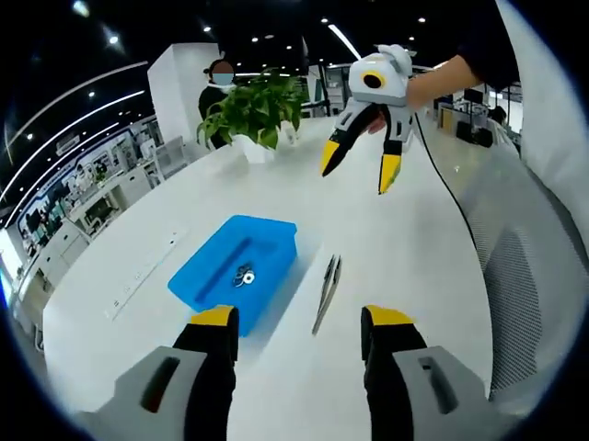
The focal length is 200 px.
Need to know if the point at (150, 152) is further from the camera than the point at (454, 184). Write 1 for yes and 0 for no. 1
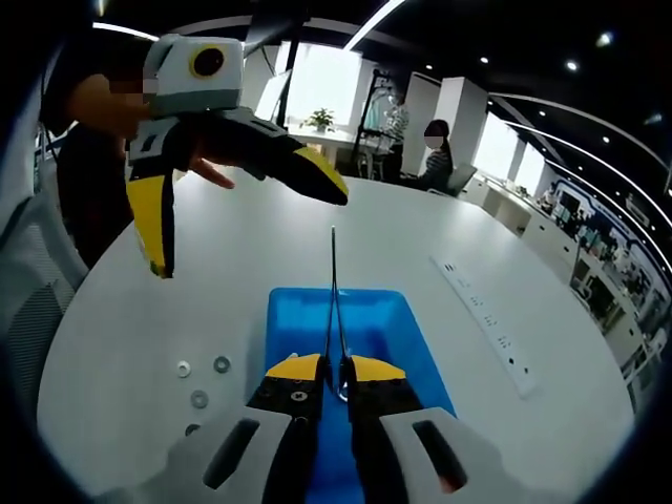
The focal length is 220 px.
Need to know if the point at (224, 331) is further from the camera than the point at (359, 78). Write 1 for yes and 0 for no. 0
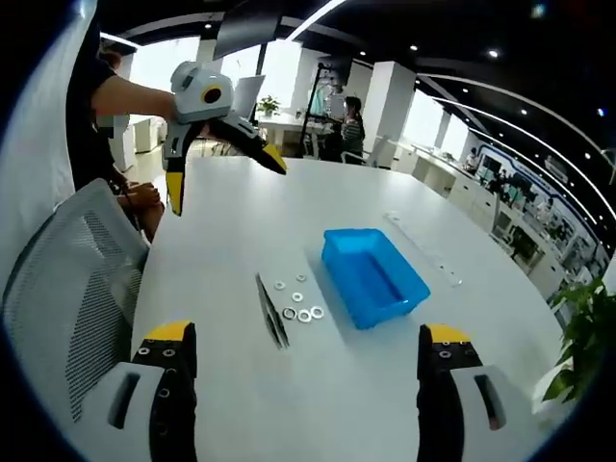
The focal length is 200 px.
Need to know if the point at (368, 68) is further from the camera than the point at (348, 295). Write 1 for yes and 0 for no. 1
